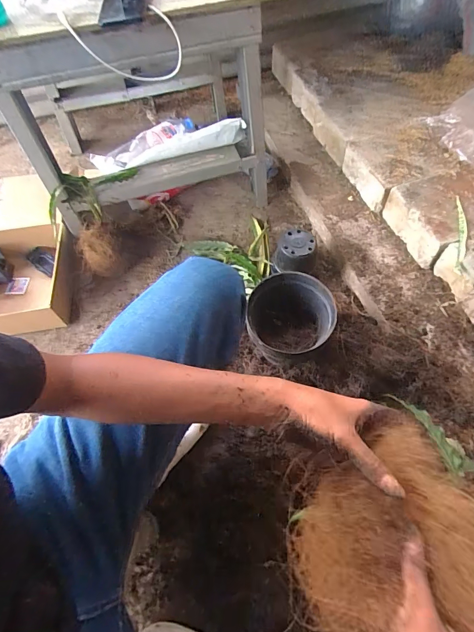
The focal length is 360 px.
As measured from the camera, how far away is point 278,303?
0.813 m

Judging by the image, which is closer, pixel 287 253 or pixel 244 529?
pixel 244 529

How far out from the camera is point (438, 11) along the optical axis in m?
1.122

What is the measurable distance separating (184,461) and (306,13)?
1474 millimetres

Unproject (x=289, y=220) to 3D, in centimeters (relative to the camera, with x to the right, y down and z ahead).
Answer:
(16.1, -29.1, 106.7)

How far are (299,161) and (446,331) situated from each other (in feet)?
2.165

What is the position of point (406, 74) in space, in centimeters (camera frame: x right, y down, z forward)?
(55.6, -79.6, 110.9)

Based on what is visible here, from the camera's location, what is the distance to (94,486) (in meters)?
0.472

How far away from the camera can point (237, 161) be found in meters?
0.910

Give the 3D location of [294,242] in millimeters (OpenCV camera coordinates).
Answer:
(139, -178, 853)

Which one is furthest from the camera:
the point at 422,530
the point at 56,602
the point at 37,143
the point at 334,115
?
the point at 334,115

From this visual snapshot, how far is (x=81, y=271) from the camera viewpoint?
0.911m

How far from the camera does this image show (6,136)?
47.86 inches

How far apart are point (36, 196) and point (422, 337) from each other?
1110 mm

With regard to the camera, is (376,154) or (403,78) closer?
(376,154)

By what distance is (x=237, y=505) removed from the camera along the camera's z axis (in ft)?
2.344

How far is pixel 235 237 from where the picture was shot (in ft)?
3.428

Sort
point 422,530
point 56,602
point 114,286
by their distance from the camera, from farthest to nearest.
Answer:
point 114,286
point 56,602
point 422,530

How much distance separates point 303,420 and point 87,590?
0.295 metres

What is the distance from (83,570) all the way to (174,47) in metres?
0.765

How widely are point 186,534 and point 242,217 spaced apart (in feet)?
2.598

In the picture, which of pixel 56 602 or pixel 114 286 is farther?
pixel 114 286

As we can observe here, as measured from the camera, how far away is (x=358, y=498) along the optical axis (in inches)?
14.62
